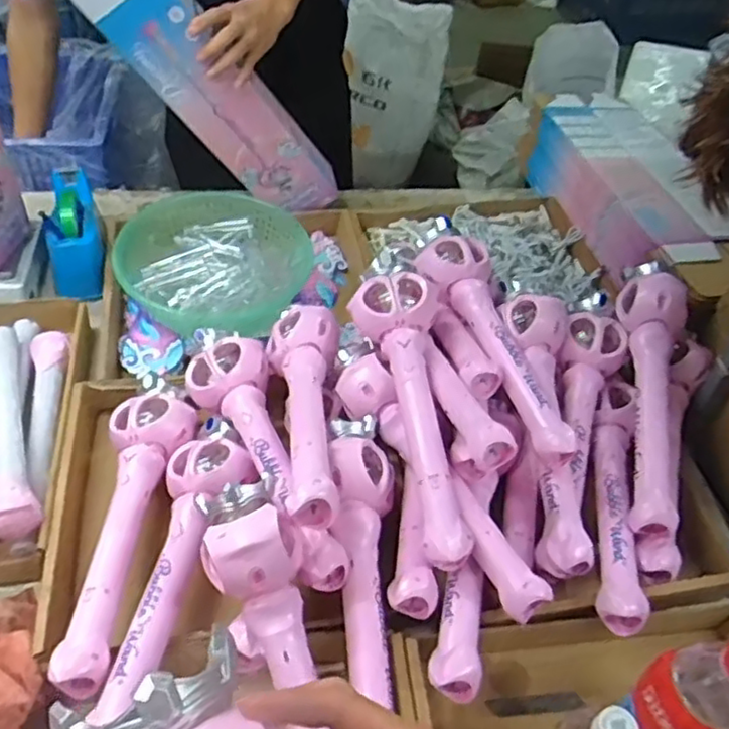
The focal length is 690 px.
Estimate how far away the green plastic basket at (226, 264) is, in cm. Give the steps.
Endpoints: (111, 261), (316, 261)
Physical span ≈ 29.7 cm
Apparent span = 316 − 111 = 205 px
Distance = focal length × physical span ÷ apparent span = 690 × 29.7 ÷ 205 = 100.0 cm
